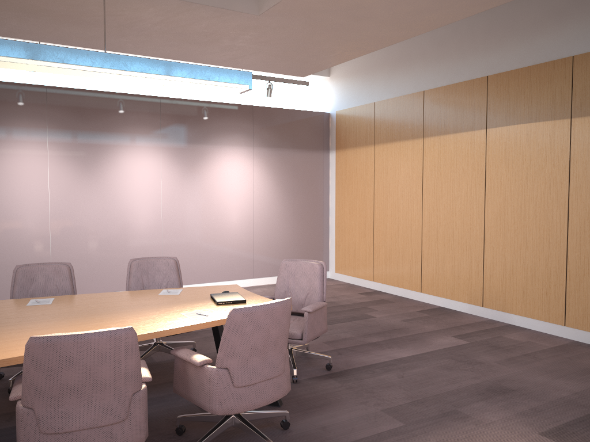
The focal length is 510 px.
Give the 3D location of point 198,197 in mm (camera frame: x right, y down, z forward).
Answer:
(-1533, -371, 8114)

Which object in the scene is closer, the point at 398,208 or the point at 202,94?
the point at 398,208

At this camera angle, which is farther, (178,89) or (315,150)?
(315,150)

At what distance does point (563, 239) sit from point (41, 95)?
676cm

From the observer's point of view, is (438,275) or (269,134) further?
(269,134)

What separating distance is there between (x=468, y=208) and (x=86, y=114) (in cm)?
540

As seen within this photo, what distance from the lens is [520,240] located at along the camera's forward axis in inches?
237

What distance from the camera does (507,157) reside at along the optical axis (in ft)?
20.1

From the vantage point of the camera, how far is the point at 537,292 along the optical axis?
585 cm

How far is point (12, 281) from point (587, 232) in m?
5.61

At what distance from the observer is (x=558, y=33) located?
219 inches

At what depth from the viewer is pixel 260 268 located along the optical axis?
28.7 feet

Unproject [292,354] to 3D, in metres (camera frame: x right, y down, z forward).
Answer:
(-0.02, 1.18, 4.49)

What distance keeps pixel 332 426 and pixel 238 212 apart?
5361 millimetres

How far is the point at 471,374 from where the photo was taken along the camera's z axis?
446 cm

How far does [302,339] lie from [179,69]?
2.34m

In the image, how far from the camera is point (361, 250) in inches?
339

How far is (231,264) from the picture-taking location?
8.46 meters

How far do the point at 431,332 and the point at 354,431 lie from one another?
2656 mm

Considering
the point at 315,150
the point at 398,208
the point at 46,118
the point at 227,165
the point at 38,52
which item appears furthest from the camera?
the point at 315,150

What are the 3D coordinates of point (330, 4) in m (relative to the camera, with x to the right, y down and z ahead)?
(0.28, -1.73, 4.09)

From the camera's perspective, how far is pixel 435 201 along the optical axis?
7146 mm

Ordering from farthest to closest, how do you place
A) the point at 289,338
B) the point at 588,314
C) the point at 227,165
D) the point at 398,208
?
1. the point at 227,165
2. the point at 398,208
3. the point at 588,314
4. the point at 289,338
